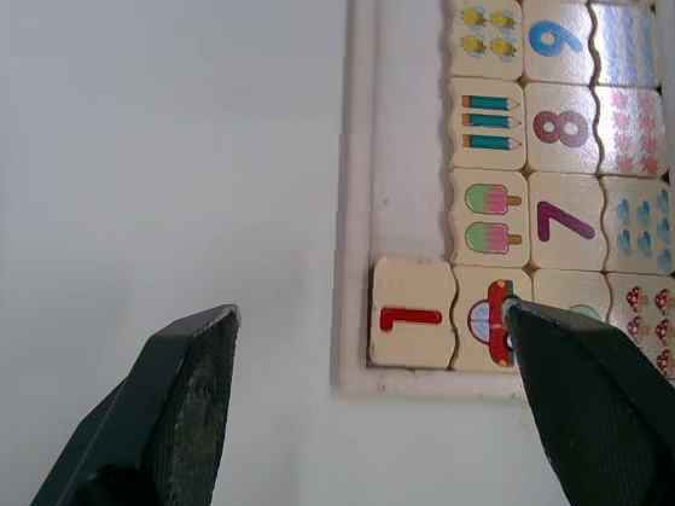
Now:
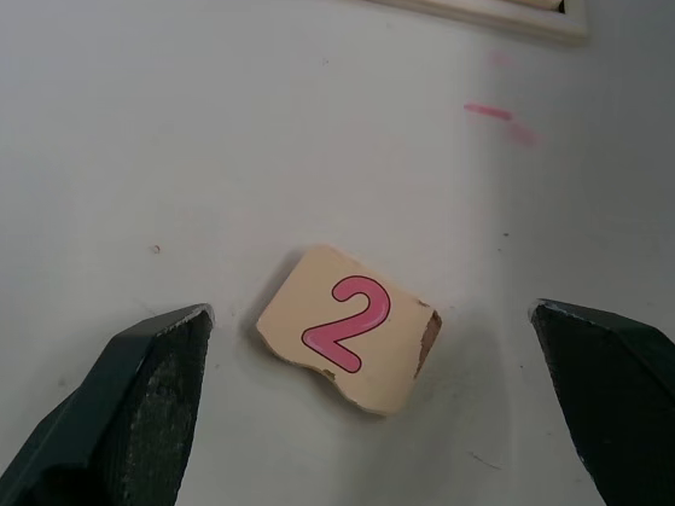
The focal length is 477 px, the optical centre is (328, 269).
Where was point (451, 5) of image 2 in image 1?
hidden
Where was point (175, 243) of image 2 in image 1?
out of view
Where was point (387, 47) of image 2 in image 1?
[527, 462]
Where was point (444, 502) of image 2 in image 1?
out of view
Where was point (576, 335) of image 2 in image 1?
on the gripper
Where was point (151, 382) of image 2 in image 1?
on the gripper
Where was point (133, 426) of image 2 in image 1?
on the gripper
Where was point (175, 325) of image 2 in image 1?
on the gripper
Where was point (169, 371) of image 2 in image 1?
on the gripper
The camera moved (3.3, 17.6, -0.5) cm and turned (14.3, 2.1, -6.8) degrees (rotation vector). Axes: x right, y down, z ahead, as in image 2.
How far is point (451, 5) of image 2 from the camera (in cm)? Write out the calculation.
In image 1: hidden, so can't triangulate
Estimated depth ≈ 15.0 cm
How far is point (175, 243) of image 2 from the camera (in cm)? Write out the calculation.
In image 1: out of view, so can't triangulate
Estimated depth ≈ 10.9 cm
